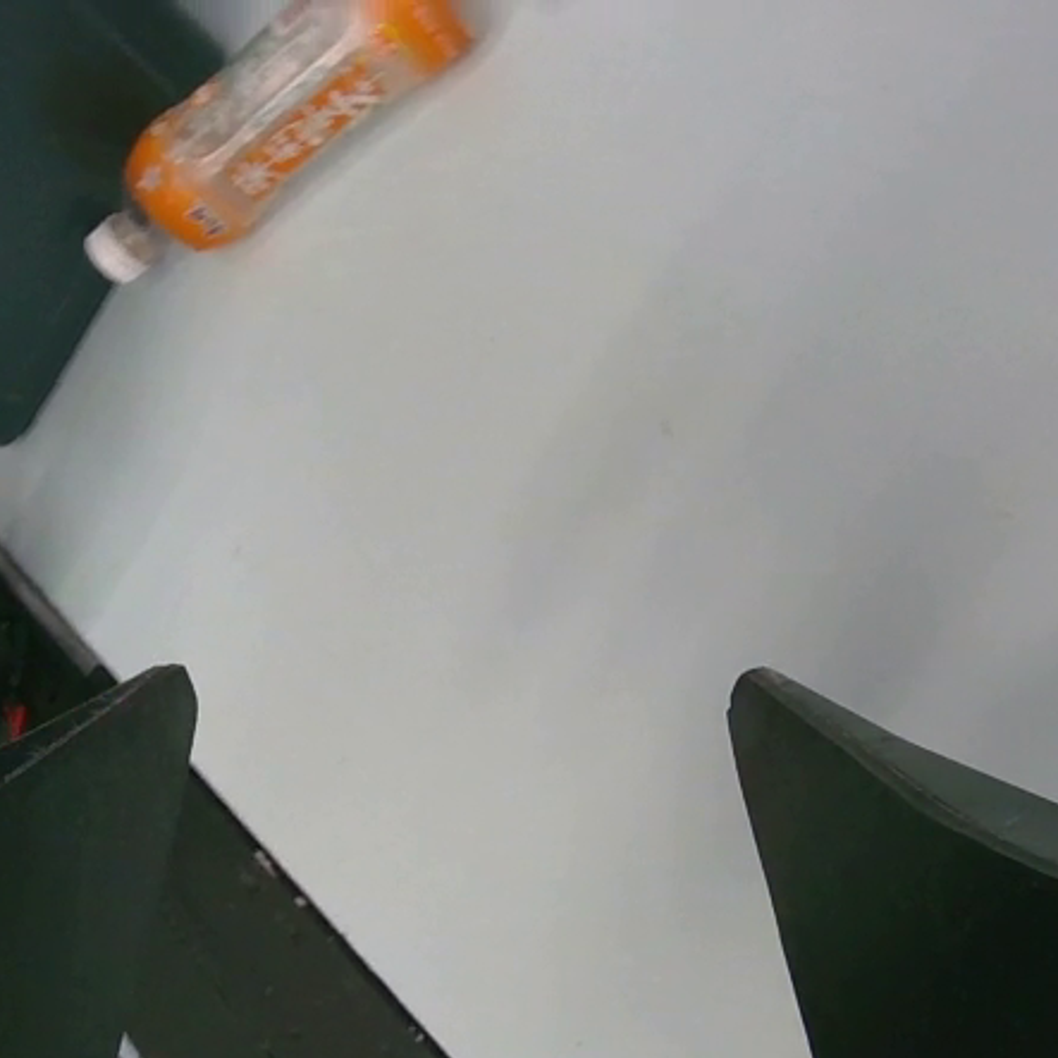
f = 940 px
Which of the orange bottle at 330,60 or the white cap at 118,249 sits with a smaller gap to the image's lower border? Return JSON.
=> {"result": "the white cap"}
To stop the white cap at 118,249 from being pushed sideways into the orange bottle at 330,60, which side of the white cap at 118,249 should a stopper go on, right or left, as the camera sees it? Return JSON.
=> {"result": "right"}
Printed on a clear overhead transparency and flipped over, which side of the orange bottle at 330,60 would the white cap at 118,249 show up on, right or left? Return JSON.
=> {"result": "right"}
